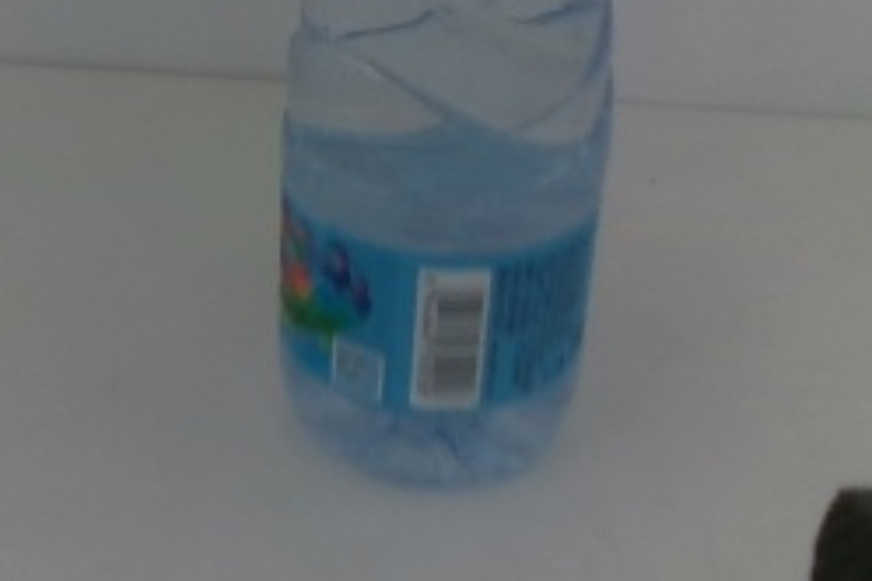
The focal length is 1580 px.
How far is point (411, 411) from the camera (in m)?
0.325
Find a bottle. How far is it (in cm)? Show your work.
Position in the image: (450, 47)
Endpoints: (287, 57), (609, 68)
Size in the image = √((609 - 287)² + (68 - 57)²) = 322 px
True size ≈ 6.3 cm
Distance from the camera = focal length × true size / size in the image = 1580 × 6.3 / 322 = 30.9 cm
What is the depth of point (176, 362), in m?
0.375
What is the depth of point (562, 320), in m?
0.325
